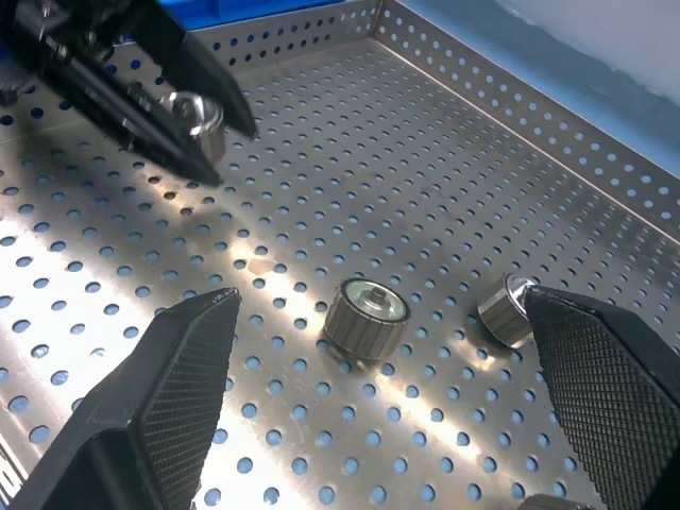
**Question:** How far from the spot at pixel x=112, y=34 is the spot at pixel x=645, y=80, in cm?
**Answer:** about 58.6 cm

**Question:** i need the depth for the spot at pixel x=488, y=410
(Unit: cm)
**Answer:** about 21.6 cm

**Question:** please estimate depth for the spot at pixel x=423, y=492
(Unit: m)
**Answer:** about 0.185 m

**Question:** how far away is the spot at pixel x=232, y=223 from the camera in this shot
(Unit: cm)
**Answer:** about 24.6 cm

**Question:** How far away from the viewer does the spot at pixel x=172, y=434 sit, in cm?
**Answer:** about 6.5 cm

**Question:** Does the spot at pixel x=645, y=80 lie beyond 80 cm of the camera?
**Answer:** no

